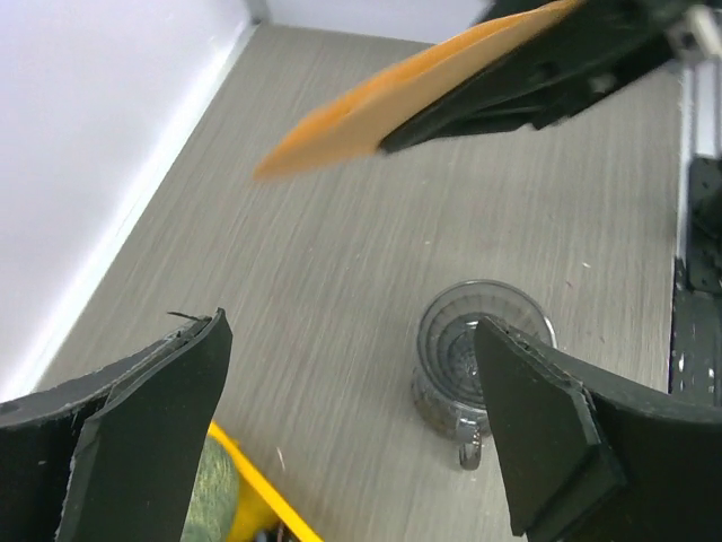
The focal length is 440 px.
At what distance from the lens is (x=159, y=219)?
25.06 inches

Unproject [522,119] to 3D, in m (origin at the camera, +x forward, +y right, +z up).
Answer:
(0.225, 0.082, 0.079)

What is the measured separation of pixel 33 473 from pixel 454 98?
0.606ft

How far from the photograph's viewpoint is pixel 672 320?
0.499 metres

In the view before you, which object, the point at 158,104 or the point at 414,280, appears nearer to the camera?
the point at 414,280

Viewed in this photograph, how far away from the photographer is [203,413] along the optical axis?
12.9 cm

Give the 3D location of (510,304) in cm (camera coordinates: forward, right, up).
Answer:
(35.7, 12.0, -2.5)

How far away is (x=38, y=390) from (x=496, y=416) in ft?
2.002

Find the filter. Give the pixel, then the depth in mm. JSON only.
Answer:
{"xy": [384, 90], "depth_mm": 183}

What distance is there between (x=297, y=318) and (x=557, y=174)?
398 mm

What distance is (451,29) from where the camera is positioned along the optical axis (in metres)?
0.738

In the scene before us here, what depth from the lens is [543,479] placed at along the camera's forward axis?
9.8 cm

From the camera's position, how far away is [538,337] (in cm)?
34.4

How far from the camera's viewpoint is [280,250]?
591mm

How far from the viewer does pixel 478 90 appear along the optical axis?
0.605 ft

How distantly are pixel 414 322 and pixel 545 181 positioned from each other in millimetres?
268

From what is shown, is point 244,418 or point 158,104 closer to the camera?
point 244,418

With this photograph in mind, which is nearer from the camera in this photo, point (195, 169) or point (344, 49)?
point (195, 169)
